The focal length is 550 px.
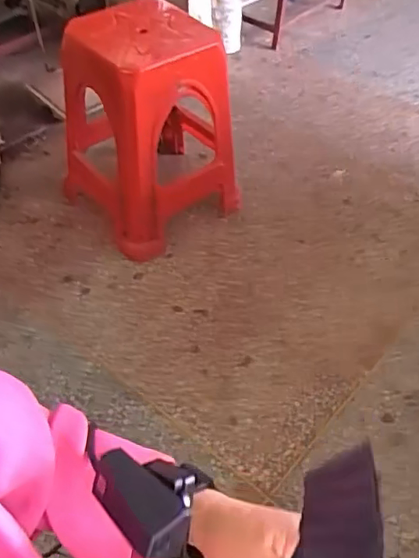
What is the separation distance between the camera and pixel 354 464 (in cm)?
28.9

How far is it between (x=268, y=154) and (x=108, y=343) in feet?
3.32

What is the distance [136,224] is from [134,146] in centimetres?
23.1

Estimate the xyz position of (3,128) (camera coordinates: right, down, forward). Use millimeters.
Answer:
(-763, -556, 2085)

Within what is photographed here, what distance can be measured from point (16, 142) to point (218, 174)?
86.7 centimetres

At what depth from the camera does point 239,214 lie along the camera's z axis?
176.1cm

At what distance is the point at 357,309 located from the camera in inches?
57.87

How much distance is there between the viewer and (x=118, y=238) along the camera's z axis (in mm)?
1654

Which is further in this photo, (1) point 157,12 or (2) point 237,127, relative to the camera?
(2) point 237,127

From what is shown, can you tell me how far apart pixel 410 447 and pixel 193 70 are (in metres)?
1.05

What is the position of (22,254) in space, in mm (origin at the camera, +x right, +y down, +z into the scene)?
(-539, -71, 1612)

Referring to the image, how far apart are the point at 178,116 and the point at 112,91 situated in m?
0.43

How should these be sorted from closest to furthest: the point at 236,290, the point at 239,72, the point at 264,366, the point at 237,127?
the point at 264,366 → the point at 236,290 → the point at 237,127 → the point at 239,72

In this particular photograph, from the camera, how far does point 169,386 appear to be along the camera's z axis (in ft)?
4.21

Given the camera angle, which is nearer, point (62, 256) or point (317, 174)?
point (62, 256)

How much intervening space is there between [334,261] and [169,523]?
1360 millimetres

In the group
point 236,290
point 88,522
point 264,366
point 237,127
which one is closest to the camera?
point 88,522

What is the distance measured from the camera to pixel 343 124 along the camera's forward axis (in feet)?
6.92

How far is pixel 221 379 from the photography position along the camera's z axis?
130.9cm

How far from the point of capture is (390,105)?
2217 mm

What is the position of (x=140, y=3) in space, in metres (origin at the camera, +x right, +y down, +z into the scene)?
(-0.200, -0.807, 1.642)

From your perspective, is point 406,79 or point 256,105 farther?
point 406,79

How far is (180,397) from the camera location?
1.27 meters
